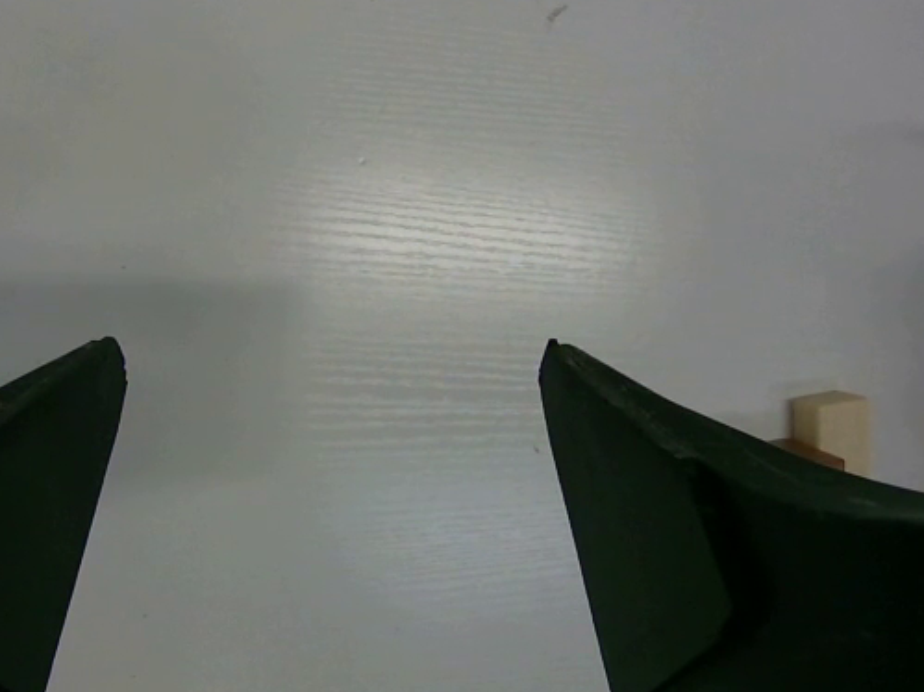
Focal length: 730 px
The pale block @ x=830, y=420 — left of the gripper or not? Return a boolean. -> False
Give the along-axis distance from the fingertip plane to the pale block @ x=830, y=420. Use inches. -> 2.9 in.
